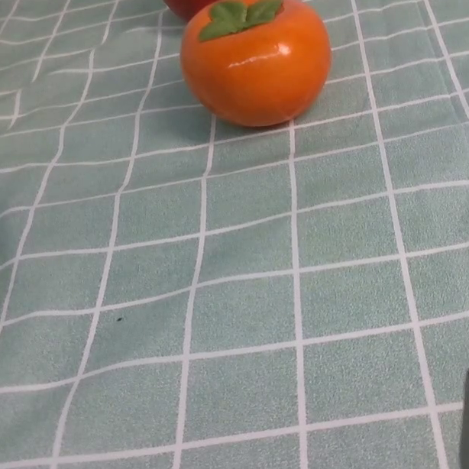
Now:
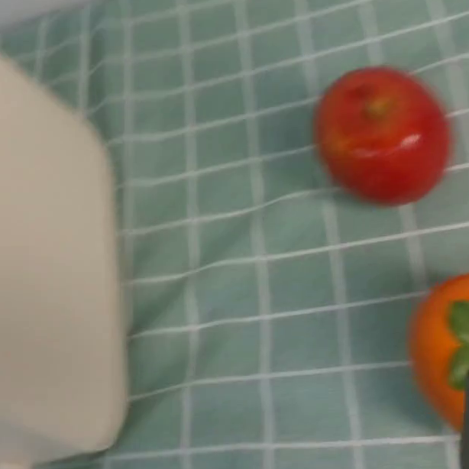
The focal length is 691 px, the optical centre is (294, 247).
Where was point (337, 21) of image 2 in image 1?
out of view
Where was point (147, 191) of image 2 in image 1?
[10, 45]
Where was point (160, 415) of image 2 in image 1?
out of view
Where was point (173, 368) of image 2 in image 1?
out of view
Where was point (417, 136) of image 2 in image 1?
out of view
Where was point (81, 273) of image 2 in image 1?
out of view
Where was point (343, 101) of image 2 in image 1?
out of view
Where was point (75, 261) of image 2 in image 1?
out of view
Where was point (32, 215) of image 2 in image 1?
out of view
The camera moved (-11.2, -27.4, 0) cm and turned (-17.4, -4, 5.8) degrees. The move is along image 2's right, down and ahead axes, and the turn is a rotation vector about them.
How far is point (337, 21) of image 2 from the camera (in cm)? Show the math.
Same point in image 1: out of view, so can't triangulate
Depth by eye ≈ 54.7 cm
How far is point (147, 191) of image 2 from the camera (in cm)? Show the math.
Same point in image 1: (10, 45)
Lens distortion: small
Corrected for the turn = (10, 45) rotated by (17.4, 4, -5.8) degrees = (-3, -170)
Parallax in y = -170 - 191 = -361 px
Pixels from centre = -170 - 247 = -417 px
Depth = (focal length * move down - pixels from centre * move ahead) / parallax = (691 * (-27.4) - (-417) * 0) / (-361) = (-18933.4 - 0) / (-361) = -18933.4 / (-361) = 52.4 cm
